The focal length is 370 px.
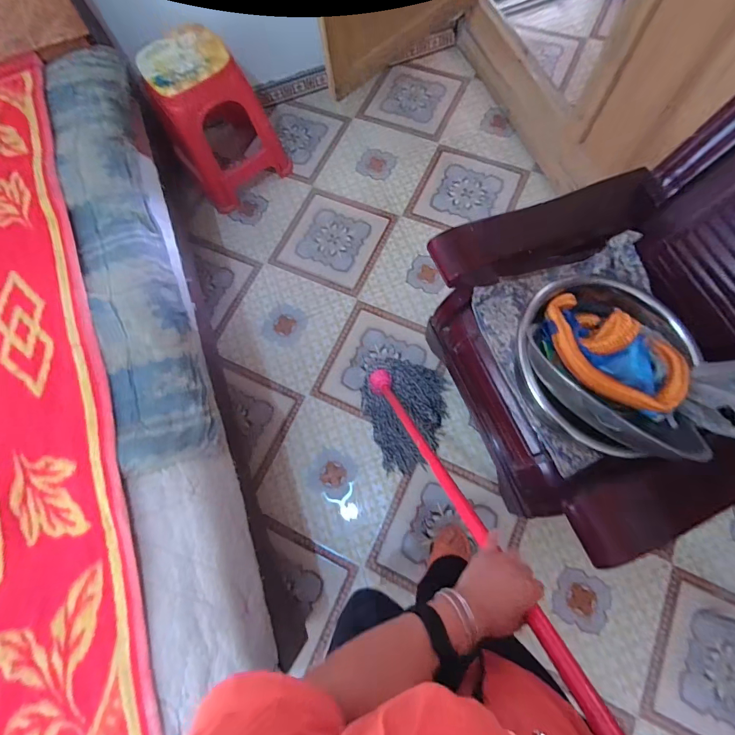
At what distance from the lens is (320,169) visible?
1.640 meters

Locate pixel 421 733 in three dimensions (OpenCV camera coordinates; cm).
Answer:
(2.7, 18.6, 19.0)

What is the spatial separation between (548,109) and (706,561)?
162.0 cm

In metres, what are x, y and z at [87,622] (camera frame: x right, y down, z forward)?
(-0.523, 0.477, 0.699)

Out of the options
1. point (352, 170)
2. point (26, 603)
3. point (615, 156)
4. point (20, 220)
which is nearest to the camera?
point (26, 603)

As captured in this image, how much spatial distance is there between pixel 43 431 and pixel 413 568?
3.368 ft

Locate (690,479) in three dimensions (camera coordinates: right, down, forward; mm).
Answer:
(666, 230, 771)

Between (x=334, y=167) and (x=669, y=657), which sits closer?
(x=669, y=657)

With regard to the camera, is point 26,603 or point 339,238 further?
point 339,238

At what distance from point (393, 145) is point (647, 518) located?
162.6 cm

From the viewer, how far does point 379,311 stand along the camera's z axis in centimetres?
141.5

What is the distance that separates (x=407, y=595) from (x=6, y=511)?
39.43 inches

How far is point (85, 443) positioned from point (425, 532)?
94.3 centimetres

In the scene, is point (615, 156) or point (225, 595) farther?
point (615, 156)

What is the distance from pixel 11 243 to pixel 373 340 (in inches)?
41.62

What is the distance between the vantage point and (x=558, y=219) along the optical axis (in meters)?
1.021

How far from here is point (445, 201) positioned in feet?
5.072

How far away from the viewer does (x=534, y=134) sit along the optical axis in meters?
1.494

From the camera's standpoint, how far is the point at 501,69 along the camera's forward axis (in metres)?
1.528

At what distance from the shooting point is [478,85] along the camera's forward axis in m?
1.662

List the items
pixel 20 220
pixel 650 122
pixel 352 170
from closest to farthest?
pixel 20 220 < pixel 650 122 < pixel 352 170

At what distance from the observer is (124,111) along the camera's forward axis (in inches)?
46.83

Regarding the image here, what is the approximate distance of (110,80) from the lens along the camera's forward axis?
1209mm
